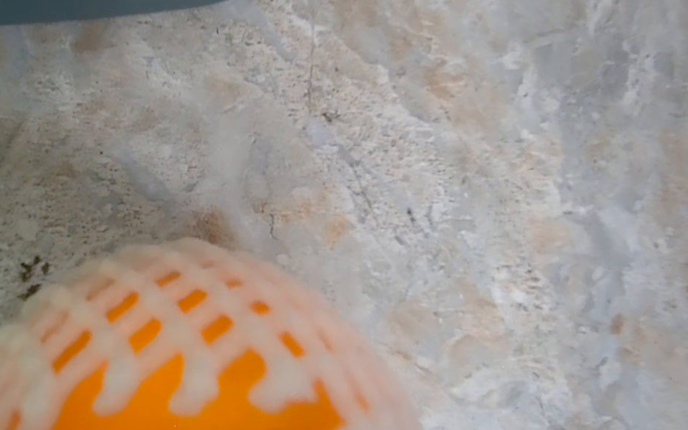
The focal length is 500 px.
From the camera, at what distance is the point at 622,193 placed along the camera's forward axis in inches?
6.66

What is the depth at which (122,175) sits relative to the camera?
11.0 cm

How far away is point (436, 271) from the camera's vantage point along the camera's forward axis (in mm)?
144

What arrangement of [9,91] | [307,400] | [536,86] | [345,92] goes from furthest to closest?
1. [536,86]
2. [345,92]
3. [9,91]
4. [307,400]

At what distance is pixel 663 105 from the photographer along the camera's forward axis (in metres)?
0.18

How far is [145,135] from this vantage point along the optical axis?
0.11 meters

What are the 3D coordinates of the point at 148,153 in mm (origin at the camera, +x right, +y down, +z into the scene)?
(-48, -14, 113)

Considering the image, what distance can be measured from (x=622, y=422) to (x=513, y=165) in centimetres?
6.9

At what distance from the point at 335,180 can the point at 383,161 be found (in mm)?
14

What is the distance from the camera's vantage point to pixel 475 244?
0.15 meters

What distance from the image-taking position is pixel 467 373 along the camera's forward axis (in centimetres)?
14.6

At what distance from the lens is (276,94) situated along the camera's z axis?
0.13 m

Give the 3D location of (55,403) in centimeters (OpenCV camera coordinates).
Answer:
(-3.9, 2.5, 6.2)

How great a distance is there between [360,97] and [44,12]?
0.08 m

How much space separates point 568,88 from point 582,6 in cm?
2.4

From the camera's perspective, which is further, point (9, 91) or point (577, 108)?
point (577, 108)

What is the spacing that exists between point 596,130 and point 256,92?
9.9cm

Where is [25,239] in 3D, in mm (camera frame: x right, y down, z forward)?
(-73, 6, 100)

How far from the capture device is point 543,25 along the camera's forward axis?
0.534 feet

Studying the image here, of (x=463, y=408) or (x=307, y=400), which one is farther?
(x=463, y=408)

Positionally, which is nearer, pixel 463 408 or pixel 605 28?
pixel 463 408

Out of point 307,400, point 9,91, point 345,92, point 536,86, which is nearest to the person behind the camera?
point 307,400
